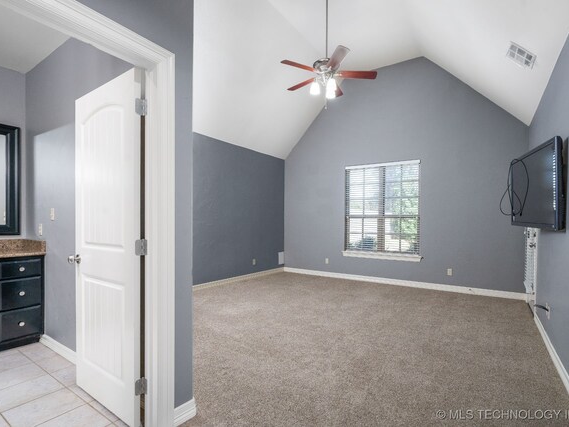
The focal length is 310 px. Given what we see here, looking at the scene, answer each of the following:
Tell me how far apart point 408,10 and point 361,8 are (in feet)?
1.94

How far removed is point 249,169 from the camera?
6.20 meters

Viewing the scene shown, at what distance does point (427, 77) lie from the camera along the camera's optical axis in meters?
5.28

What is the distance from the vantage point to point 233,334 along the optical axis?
318 cm

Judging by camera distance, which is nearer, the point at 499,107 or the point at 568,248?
the point at 568,248

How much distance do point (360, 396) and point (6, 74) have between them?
4368 mm

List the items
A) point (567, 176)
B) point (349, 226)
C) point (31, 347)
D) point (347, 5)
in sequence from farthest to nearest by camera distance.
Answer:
point (349, 226)
point (347, 5)
point (31, 347)
point (567, 176)

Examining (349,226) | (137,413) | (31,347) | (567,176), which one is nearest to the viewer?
(137,413)

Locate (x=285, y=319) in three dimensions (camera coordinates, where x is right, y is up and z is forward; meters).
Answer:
(0.02, -1.25, 3.64)

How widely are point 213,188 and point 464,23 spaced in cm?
420

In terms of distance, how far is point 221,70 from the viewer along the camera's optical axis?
4.53 meters

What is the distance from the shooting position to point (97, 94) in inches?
81.5

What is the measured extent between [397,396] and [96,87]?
3069 millimetres

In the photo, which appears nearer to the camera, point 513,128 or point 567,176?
point 567,176

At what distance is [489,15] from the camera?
261cm

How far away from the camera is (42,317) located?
3.03 m

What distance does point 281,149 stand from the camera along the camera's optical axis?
264 inches

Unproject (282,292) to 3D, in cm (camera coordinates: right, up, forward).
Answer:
(-2, -128, 499)

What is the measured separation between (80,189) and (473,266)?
5283 mm

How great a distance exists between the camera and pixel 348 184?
20.4 ft

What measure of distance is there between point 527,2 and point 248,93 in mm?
3831

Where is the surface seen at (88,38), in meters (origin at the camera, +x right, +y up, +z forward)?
(-0.90, 0.81, 1.47)

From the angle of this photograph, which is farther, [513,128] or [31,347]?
[513,128]
